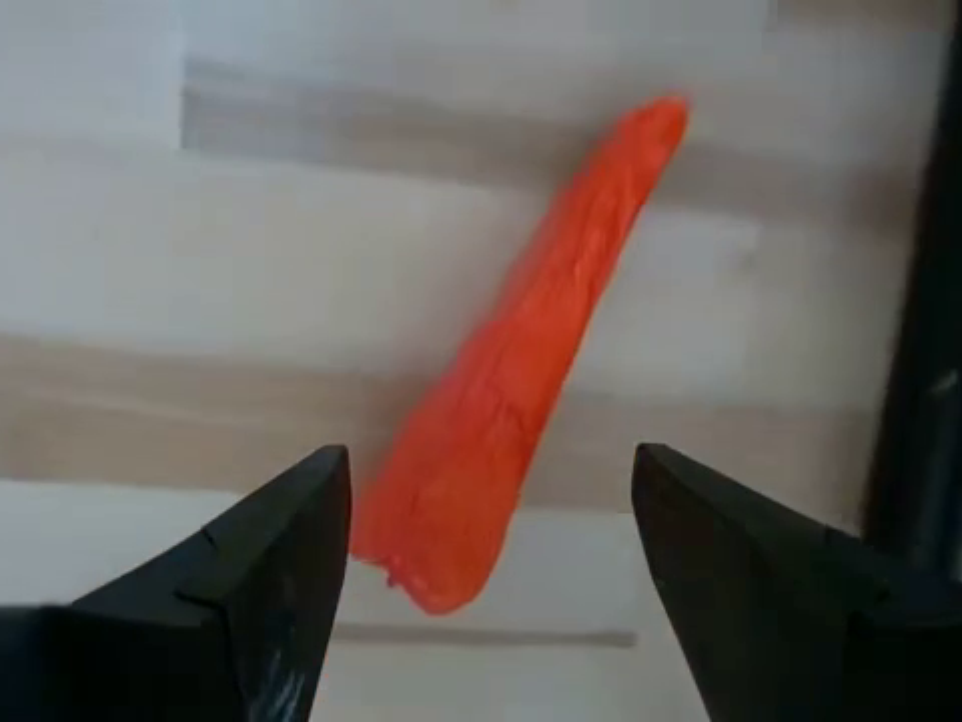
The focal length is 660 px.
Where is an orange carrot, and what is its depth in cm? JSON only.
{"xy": [435, 504], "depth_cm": 16.6}
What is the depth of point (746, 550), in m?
0.074
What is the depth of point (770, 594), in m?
0.070
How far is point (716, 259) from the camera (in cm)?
19.5
